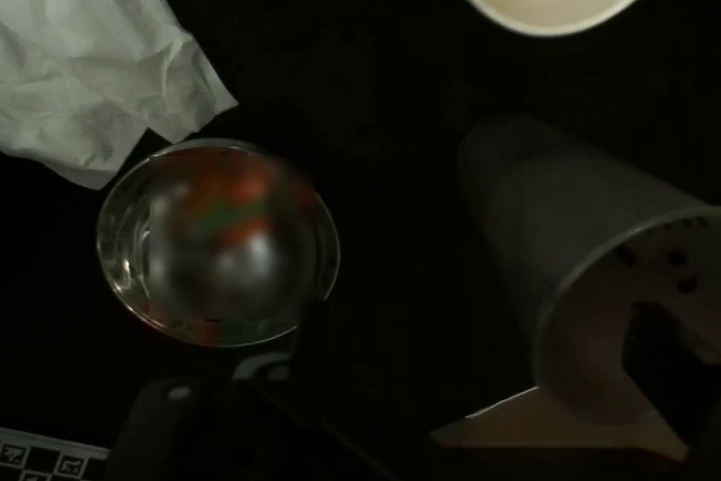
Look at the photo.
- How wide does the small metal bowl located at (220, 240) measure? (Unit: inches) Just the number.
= 4.7
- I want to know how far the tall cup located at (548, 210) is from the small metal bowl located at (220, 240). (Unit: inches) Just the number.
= 7.3
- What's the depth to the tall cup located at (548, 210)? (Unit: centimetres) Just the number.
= 21.9
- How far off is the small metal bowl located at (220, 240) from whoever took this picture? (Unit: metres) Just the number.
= 0.316
